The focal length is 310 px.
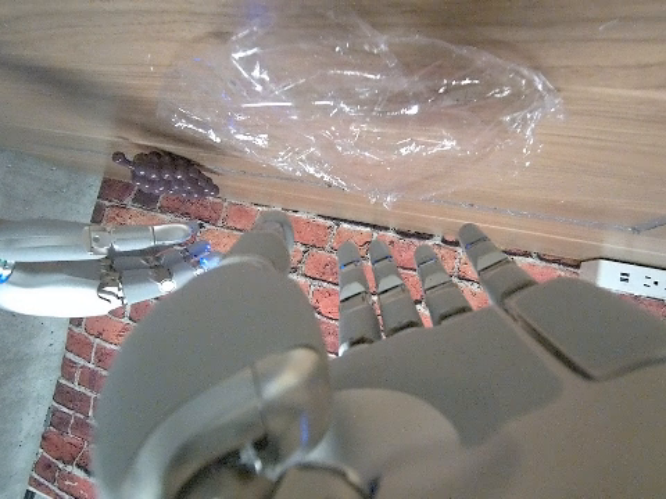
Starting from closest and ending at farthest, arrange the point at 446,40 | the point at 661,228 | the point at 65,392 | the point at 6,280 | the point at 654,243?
the point at 446,40 < the point at 6,280 < the point at 661,228 < the point at 654,243 < the point at 65,392

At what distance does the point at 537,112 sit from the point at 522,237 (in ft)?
1.261

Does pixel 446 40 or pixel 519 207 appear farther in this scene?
pixel 519 207

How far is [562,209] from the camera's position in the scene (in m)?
0.316

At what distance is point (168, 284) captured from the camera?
1.044 ft

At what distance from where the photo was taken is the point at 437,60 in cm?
15.4

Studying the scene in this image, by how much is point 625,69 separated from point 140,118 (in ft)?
1.346

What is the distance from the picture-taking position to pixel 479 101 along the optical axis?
6.96 inches

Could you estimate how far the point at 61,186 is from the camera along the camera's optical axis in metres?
0.930

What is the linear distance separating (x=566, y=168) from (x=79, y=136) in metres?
0.638

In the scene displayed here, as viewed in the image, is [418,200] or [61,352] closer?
[418,200]

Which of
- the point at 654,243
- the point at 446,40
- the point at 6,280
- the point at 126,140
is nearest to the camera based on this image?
the point at 446,40

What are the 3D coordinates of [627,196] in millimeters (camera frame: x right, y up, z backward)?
(256, 43, -247)

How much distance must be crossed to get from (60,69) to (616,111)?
1.336ft

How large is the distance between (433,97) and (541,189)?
16.9 cm

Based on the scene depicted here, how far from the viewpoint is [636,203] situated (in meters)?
0.256

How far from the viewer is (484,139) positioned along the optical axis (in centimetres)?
21.3

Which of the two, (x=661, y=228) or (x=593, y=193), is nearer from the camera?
(x=593, y=193)

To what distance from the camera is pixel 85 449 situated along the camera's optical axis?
88.9cm

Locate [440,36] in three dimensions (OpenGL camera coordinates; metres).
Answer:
(0.050, 0.090, -0.141)

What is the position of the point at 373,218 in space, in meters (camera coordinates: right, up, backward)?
(0.084, 0.057, -0.614)

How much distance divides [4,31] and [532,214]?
0.495 metres

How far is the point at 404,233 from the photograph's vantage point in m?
0.669
